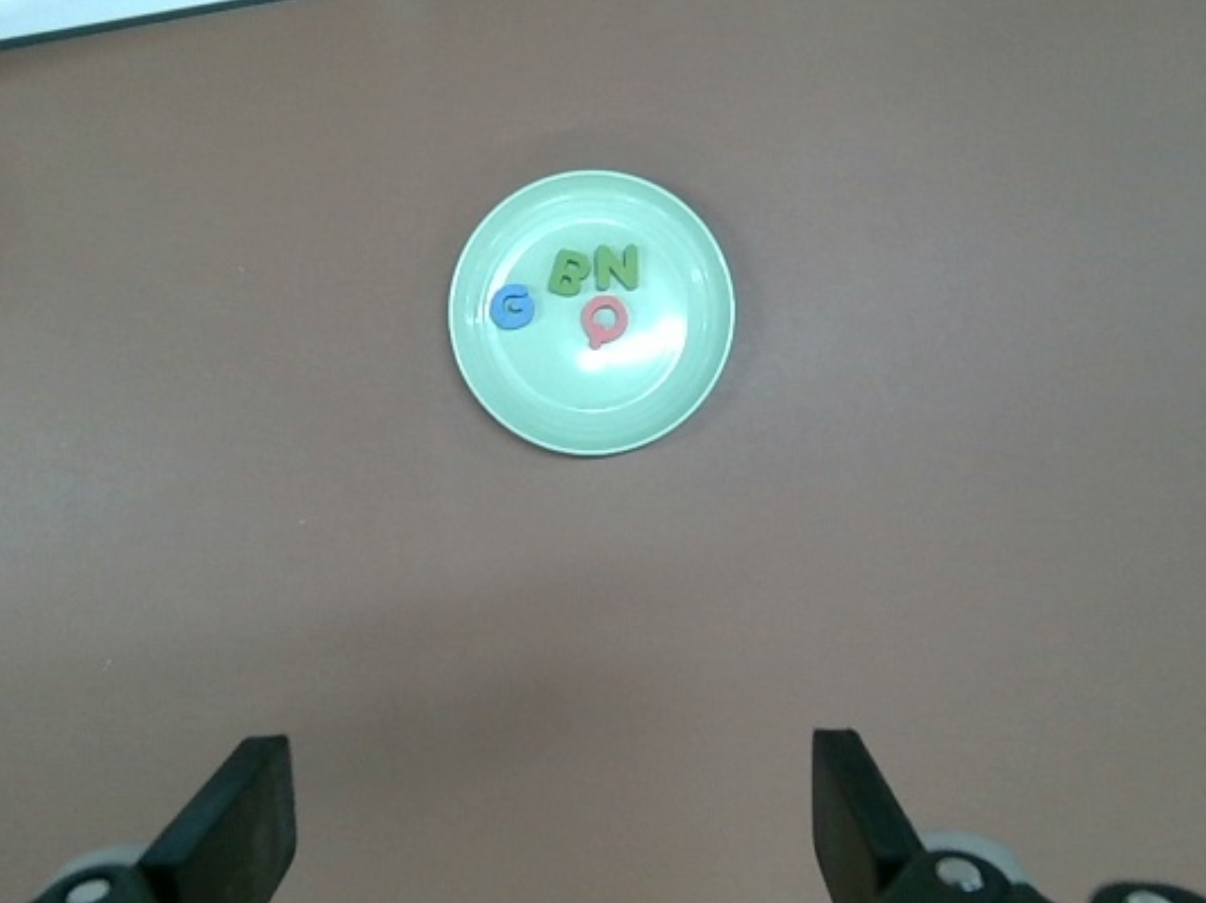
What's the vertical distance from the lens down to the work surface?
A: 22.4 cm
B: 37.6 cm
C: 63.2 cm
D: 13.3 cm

C

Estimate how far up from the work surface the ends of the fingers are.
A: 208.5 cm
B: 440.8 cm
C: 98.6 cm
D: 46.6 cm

D

